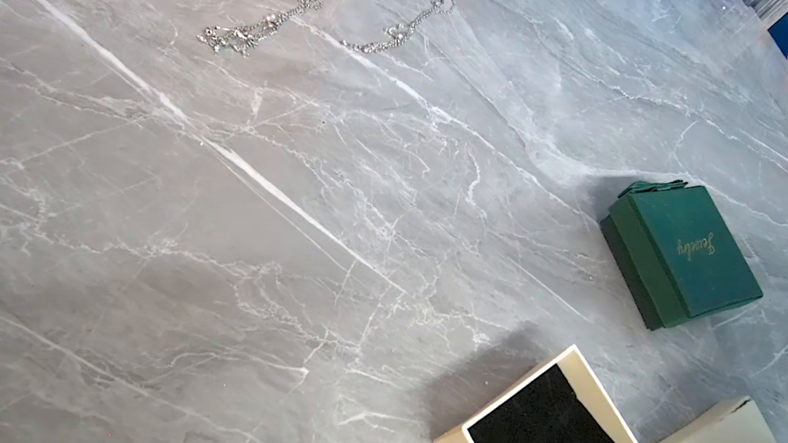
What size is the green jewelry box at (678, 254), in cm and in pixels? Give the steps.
Physical span ≈ 9.4 cm
Edge pixels: (643, 182), (707, 314)
Span in pixels = √((707 − 643)² + (314 − 182)²) = 147 px
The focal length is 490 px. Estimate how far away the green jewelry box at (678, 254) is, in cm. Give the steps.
Distance from the camera = focal length × physical span ÷ span in pixels = 490 × 9.4 ÷ 147 = 31.3 cm
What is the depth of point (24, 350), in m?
0.20
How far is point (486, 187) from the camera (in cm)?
33.3
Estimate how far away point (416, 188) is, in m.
0.31
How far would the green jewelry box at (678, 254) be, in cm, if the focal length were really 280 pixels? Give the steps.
Distance from the camera = focal length × physical span ÷ span in pixels = 280 × 9.4 ÷ 147 = 17.9 cm
